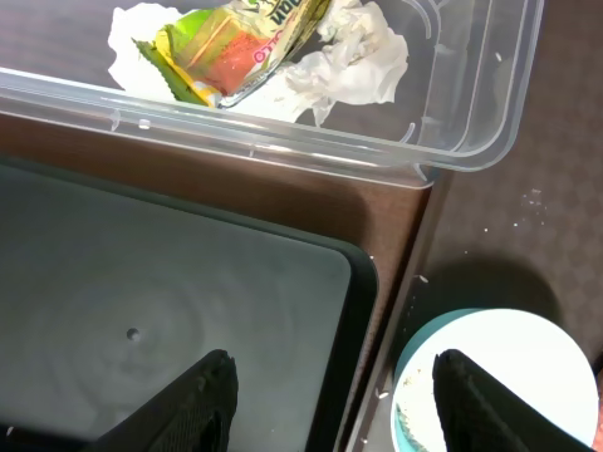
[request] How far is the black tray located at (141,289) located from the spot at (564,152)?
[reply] around 29.1 cm
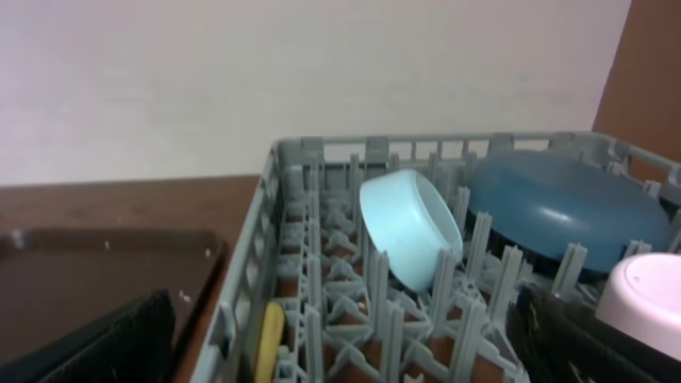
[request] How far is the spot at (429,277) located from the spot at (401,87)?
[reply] around 38.0 cm
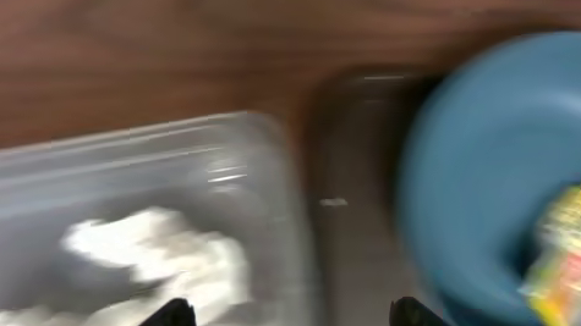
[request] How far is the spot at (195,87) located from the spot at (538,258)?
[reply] around 25.4 cm
